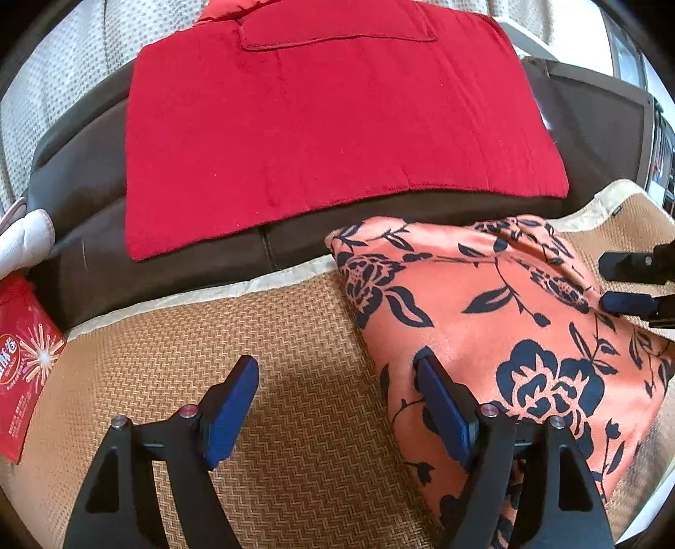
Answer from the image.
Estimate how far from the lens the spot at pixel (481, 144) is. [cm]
35.1cm

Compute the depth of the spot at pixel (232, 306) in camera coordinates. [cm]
28.3cm

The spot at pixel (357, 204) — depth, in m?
0.356m

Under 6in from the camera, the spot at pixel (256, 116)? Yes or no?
No

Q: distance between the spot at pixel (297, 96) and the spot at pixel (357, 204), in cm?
20.1cm

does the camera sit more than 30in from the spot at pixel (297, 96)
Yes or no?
No

